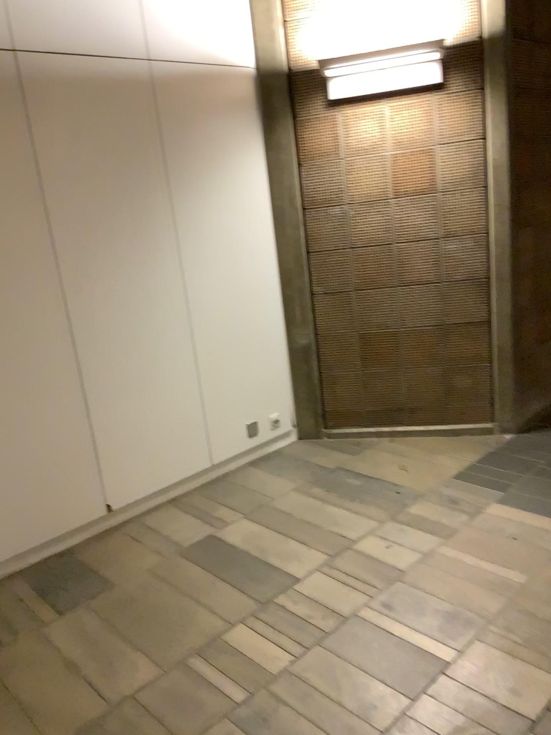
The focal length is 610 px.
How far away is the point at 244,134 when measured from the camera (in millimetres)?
3463

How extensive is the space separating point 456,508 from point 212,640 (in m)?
1.34

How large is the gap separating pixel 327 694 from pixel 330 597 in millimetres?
484

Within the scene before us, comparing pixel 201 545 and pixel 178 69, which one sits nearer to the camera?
pixel 201 545

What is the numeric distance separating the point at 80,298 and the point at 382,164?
71.8 inches

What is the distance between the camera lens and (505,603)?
2.22 meters

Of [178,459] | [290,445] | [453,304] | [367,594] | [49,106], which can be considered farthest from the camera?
[290,445]

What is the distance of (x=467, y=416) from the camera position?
373 centimetres

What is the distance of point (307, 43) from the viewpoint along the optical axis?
338 centimetres

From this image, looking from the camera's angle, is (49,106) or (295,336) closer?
(49,106)

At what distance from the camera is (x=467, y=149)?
336 cm

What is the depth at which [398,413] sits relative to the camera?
381 cm

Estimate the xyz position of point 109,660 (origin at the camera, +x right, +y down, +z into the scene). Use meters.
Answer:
(-0.58, 1.06, 2.15)

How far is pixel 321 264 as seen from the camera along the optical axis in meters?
3.68

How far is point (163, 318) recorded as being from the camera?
3.20m

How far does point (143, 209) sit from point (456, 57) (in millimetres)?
1828

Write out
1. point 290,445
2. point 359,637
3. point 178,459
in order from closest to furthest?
1. point 359,637
2. point 178,459
3. point 290,445

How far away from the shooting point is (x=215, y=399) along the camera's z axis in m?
3.49

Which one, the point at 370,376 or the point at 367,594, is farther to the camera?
the point at 370,376

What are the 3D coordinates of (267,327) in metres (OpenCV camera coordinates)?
(-0.04, -0.19, 3.68)

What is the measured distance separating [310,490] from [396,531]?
2.03ft

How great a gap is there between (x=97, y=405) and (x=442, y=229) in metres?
2.12

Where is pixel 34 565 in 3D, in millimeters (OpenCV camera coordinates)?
(-1110, 954, 2830)
